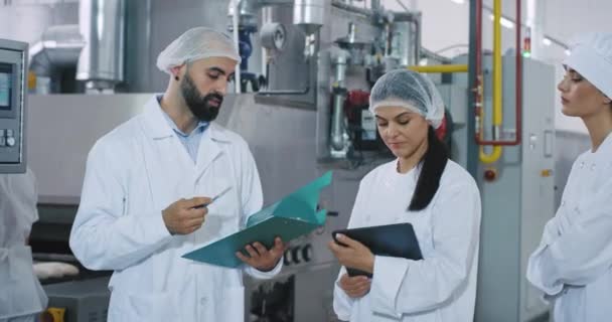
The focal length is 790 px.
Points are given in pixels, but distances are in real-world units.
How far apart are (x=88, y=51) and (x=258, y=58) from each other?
689 millimetres

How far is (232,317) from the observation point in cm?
193

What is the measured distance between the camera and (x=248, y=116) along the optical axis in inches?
104

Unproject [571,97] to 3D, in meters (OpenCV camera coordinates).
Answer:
(0.66, -0.16, 1.96)

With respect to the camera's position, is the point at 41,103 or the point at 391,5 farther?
the point at 391,5

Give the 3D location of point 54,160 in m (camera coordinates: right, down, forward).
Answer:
(-0.88, 0.00, 2.76)

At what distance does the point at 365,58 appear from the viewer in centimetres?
361

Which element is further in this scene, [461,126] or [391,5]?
[391,5]

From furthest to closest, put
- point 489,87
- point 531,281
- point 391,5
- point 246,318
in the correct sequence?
point 391,5 > point 489,87 > point 246,318 > point 531,281

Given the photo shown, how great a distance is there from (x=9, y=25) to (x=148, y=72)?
80cm

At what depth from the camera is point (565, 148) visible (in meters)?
6.53

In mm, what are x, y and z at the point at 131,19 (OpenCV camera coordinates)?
(-730, -591, 3303)

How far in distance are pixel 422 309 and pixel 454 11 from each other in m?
5.36

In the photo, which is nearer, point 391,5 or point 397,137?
point 397,137

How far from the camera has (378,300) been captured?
176 centimetres

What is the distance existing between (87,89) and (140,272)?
5.28 feet

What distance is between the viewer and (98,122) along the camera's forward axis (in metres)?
2.74

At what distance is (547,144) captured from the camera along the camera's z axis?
448cm

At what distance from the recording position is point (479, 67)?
3.79 metres

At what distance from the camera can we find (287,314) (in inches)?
114

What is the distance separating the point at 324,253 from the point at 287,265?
31 cm

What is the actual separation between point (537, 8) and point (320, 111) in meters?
4.41

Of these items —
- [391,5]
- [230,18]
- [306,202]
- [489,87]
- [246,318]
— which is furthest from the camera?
[391,5]
